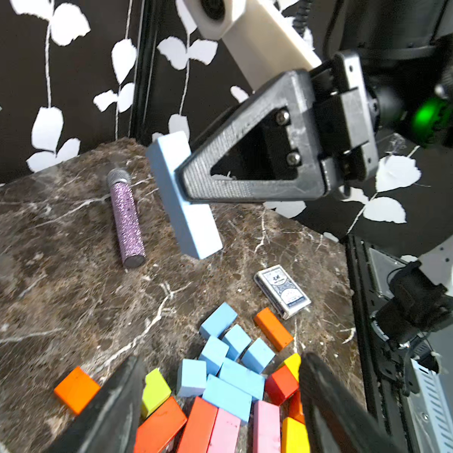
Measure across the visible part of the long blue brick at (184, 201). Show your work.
Physical size ≈ 5.9 cm
Opposite edges: (163, 136), (203, 258)
Apparent size = √((203 - 163)² + (258 - 136)²) = 128 px
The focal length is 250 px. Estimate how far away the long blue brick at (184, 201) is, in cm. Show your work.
Distance = focal length · physical size / apparent size = 250 · 5.9 / 128 = 11.5 cm
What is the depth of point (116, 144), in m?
0.723
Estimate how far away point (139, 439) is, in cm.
25.7
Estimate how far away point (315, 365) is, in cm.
8.3
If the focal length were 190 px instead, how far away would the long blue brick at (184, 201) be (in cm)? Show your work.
Distance = focal length · physical size / apparent size = 190 · 5.9 / 128 = 8.8 cm
